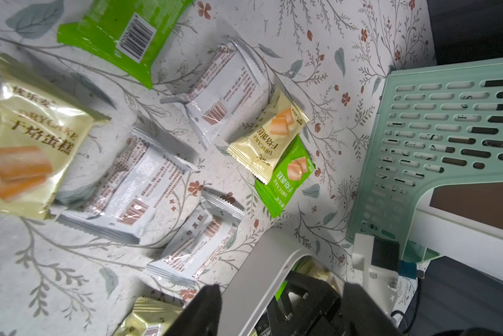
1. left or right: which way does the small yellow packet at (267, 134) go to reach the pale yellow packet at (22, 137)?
Left
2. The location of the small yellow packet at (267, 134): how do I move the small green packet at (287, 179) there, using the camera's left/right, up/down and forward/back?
Left: 0.8 inches, up: 1.7 inches, back: 1.2 inches
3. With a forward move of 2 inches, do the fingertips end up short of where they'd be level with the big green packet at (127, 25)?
Yes
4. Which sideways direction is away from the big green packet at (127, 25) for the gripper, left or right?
Right
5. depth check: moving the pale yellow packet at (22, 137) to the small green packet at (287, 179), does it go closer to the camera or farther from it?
Farther
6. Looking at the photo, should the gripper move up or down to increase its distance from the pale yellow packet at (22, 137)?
Down
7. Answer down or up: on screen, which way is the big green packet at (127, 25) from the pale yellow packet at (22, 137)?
Up
